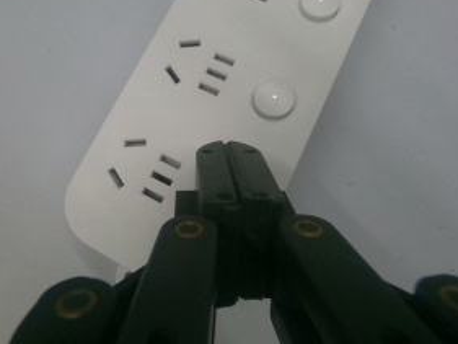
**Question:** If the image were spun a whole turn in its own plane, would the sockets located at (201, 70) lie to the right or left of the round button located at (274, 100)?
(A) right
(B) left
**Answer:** (B) left

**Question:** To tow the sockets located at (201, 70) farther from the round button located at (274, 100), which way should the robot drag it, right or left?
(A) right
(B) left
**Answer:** (B) left

